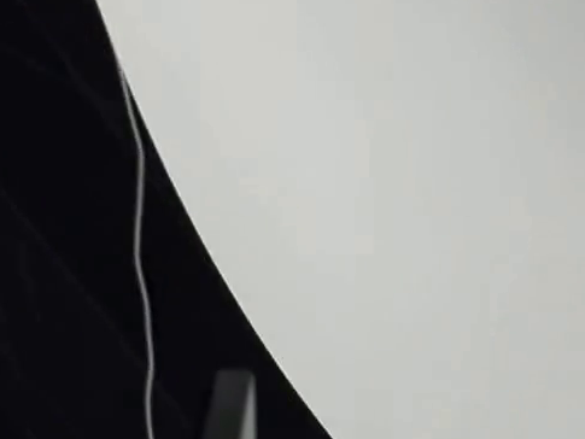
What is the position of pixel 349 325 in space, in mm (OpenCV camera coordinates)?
(43, 80, 661)

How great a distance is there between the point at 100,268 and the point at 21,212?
0.579ft

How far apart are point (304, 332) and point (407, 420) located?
111 millimetres

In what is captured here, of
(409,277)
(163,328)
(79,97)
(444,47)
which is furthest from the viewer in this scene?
(163,328)

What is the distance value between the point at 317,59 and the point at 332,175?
79 mm

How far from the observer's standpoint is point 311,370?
2.254 ft

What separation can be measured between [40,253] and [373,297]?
119.7 centimetres

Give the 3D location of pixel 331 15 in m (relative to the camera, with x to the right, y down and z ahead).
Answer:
(0.025, -0.127, 0.568)

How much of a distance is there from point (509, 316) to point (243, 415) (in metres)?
0.523

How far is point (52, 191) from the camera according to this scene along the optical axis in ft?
5.400

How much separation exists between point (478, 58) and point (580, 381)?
25.7cm

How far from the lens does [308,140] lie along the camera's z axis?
60.4cm

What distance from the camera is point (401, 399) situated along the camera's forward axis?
0.681 metres

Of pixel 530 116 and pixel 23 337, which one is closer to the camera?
pixel 530 116

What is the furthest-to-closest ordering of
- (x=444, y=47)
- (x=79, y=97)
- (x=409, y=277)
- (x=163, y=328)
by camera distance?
(x=163, y=328)
(x=79, y=97)
(x=409, y=277)
(x=444, y=47)

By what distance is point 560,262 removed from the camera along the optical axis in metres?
0.610

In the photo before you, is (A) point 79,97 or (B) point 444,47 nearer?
(B) point 444,47

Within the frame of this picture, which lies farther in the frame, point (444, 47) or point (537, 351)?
point (537, 351)

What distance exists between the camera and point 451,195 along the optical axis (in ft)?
1.978

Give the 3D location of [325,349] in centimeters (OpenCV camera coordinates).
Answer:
(2.5, 10.0, 67.6)

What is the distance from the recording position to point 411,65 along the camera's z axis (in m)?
0.571

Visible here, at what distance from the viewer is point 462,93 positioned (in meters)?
0.573

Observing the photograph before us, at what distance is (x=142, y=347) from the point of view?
1.769 meters
